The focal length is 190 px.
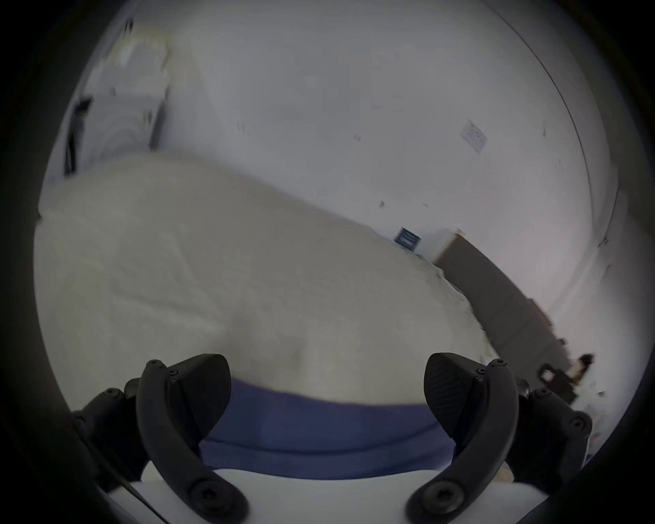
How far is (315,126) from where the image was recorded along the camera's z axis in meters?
0.880

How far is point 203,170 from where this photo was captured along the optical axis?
2.266 feet

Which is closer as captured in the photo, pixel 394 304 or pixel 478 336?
pixel 394 304

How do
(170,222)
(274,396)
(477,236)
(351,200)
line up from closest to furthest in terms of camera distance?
(274,396)
(170,222)
(351,200)
(477,236)

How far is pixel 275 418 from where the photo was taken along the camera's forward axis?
0.200 meters

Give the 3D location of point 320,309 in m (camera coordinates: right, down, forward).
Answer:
(-0.016, 0.101, 0.408)

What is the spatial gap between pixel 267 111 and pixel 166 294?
105.3 cm

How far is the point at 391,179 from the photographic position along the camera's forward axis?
3.450 feet

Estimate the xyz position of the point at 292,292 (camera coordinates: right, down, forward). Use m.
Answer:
(-0.077, 0.063, 0.405)

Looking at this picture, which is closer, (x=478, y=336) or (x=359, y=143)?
(x=478, y=336)

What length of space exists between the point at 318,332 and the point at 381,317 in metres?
0.213

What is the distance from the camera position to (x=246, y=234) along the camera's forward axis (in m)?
0.484

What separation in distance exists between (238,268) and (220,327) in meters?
0.147

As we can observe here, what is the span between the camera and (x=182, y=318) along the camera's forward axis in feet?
0.764

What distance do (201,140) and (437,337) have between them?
5.028ft

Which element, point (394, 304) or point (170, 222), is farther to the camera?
point (394, 304)

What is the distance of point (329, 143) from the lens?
3.063 ft

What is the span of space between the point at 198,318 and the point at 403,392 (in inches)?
16.38

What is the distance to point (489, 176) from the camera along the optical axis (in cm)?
99.6

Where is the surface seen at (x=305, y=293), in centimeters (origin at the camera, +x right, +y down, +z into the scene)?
(-4.9, 6.8, 42.4)

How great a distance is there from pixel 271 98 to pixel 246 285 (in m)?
1.039

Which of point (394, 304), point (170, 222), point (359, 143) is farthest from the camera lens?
point (359, 143)

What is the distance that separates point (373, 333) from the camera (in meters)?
0.428
